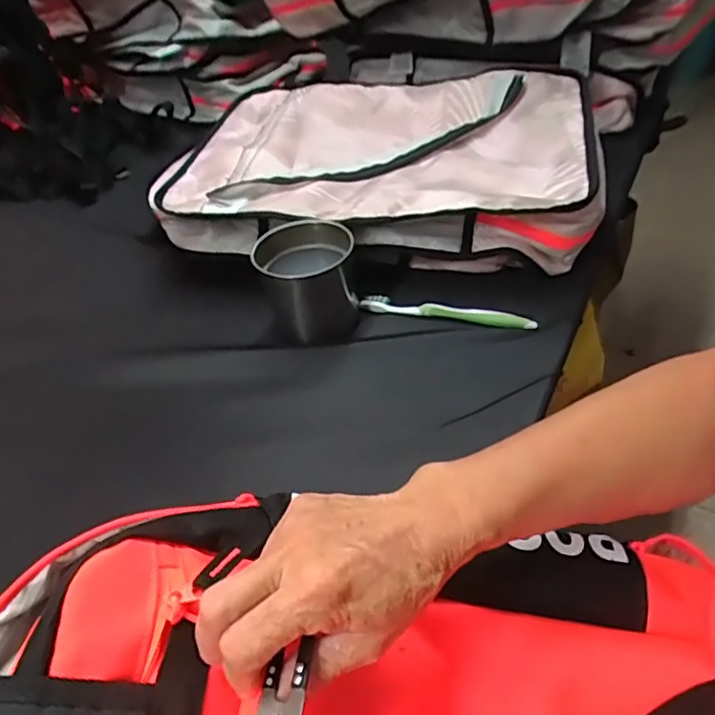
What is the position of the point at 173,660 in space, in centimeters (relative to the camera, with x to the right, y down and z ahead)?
(-8.7, 14.4, 27.3)

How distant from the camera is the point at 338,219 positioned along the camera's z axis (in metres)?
0.614

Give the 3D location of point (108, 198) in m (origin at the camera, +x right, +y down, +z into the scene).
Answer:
(-0.390, -0.250, 0.903)

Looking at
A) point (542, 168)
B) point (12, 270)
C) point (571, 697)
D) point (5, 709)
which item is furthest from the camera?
point (12, 270)

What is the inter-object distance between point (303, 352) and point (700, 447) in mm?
363

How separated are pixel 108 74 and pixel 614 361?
141.3cm

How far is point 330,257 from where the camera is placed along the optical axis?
623 millimetres

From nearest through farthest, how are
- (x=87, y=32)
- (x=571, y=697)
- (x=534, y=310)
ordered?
(x=571, y=697)
(x=534, y=310)
(x=87, y=32)

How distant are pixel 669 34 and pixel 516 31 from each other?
0.266 m

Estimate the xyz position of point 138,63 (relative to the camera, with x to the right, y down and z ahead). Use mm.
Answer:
(-422, -565, 1108)

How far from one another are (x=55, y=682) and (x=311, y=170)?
1.993ft

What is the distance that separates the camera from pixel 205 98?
3.657ft

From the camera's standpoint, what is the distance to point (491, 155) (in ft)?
2.376

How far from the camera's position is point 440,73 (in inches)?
40.80

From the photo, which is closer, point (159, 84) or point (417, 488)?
point (417, 488)

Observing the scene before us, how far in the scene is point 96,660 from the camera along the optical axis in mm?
261

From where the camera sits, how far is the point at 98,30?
1.134 meters

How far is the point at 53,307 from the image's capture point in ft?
2.177

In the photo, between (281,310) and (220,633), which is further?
(281,310)

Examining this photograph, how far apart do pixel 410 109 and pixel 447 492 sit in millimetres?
674

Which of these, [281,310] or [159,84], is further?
[159,84]

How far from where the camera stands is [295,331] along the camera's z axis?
0.600 meters

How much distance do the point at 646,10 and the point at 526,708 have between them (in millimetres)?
1004
